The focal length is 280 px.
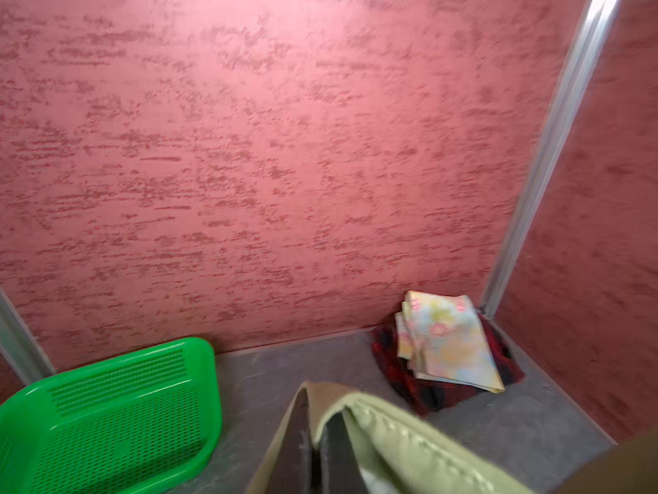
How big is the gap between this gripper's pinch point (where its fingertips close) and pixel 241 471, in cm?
54.8

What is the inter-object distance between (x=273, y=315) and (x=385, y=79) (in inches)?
21.76

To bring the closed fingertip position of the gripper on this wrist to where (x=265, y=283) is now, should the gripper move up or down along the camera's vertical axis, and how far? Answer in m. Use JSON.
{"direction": "down", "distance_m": 0.032}

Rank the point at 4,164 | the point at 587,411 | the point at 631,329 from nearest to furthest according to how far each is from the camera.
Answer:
1. the point at 4,164
2. the point at 631,329
3. the point at 587,411

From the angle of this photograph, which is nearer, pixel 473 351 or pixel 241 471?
pixel 241 471

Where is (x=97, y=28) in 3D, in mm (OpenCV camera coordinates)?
(-328, -289, 373)

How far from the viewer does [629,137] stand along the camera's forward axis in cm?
55.5

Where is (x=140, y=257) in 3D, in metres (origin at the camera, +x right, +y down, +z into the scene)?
(-0.384, 0.020, 0.547)

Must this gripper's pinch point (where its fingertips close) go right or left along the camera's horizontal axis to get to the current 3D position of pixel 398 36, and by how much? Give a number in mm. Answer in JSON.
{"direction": "right", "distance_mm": 125}

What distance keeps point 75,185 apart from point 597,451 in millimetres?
1074

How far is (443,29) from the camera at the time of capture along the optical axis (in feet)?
1.646

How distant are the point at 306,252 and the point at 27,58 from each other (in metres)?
0.533

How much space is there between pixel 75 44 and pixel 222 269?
41.3 cm

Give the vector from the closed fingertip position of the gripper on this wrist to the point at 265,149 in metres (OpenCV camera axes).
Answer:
(-0.113, -0.220, 0.416)

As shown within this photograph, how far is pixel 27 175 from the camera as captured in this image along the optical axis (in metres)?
0.431

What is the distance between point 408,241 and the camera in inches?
28.02

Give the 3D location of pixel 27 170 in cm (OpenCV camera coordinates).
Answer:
(-49.4, -11.7, 42.8)

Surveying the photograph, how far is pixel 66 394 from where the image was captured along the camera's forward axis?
20.94 inches

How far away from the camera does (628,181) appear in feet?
1.848

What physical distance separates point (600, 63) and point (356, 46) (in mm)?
514

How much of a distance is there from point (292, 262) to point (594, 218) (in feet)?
2.162

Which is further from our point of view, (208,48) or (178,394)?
(178,394)

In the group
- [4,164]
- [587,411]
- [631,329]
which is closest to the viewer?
[4,164]

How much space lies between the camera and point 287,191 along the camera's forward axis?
560 mm

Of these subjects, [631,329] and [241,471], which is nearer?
[241,471]

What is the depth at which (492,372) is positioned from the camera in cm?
60.5

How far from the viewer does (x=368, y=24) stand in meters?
0.463
